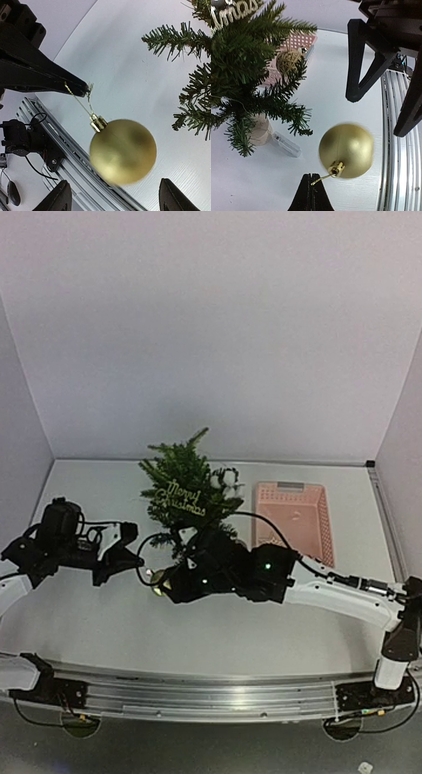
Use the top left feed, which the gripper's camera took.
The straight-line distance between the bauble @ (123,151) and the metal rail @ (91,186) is 30.6 cm.
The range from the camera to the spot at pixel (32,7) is 39.7 cm.
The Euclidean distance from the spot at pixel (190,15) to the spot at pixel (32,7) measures 45.5 cm.
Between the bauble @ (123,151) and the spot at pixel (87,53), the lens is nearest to the bauble @ (123,151).
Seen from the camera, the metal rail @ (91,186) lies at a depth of 36.7 cm.
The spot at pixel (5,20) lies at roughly 10.7 cm from the camera.
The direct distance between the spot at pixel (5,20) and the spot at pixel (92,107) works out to 33.1 cm.
